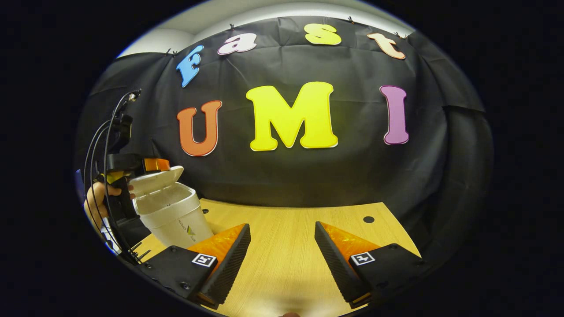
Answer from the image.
the point at (294,250) camera range - 40.3 centimetres
depth reading for the wooden table seen at (286,237) - 47.6 centimetres
the point at (343,138) camera range - 52.3 centimetres
farthest of the point at (376,228) and the point at (368,253) - the point at (376,228)
depth to the point at (239,80) - 51.9 centimetres
